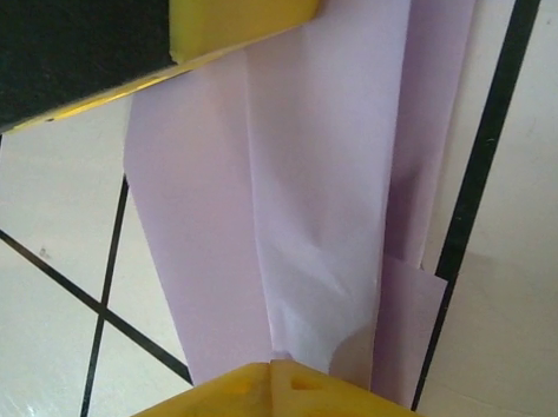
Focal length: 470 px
Query: Tell me how much farther the gripper must advance to line up with the paper at 261,151. (Unit: inches)
Result: 1.4 inches
Query: Gripper-to-paper at 261,151 alignment offset, please. (Unit: inches)
Result: left: 0.1 inches, up: 1.5 inches
